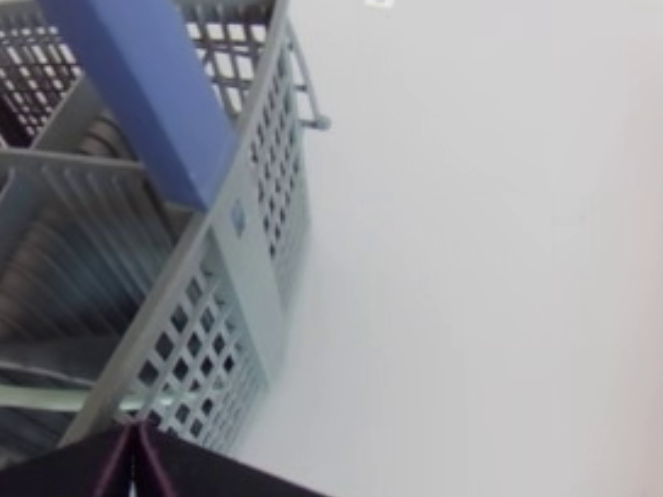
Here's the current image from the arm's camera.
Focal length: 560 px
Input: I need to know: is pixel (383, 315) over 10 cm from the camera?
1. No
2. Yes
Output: 2. Yes
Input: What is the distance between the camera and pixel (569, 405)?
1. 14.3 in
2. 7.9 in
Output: 2. 7.9 in
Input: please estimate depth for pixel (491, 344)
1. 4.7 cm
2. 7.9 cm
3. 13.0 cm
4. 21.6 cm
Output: 4. 21.6 cm
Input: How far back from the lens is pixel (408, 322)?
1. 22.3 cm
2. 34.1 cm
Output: 1. 22.3 cm
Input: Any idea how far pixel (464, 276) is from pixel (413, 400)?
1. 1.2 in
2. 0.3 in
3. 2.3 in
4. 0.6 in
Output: 3. 2.3 in
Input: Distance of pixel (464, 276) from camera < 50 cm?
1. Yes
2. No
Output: 1. Yes
